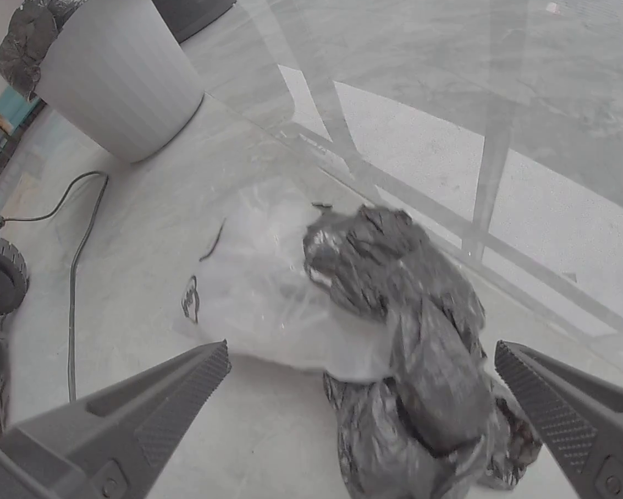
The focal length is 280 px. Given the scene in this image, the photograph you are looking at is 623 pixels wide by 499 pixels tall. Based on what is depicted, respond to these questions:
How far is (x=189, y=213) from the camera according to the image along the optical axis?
0.939 feet

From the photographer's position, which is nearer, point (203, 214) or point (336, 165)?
point (336, 165)

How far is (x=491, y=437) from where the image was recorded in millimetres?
77

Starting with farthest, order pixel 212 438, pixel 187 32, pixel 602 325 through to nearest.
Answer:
pixel 187 32, pixel 212 438, pixel 602 325

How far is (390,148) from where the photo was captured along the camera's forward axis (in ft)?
0.72

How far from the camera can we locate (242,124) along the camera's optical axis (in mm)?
321

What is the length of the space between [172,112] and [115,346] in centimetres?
30.0

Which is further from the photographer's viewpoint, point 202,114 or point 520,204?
point 202,114

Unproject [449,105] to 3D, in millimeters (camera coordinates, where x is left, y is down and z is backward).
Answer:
(-121, -127, -213)

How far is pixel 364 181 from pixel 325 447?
185mm

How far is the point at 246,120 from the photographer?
0.32 metres

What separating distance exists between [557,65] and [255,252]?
32.3 cm

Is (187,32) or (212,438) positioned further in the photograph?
(187,32)

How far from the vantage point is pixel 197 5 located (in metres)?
0.59

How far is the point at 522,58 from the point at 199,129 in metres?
0.41

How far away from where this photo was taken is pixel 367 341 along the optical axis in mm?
95

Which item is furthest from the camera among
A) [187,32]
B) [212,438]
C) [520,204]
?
[187,32]

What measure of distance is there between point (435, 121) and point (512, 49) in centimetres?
14.7

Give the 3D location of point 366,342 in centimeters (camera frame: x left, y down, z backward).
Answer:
(-1.8, 3.2, -9.5)

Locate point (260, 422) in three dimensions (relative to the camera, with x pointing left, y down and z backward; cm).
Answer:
(3.5, 11.2, -17.5)

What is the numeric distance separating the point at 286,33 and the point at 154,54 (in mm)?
230

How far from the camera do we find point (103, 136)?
1.097 ft

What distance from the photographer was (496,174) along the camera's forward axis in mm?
172
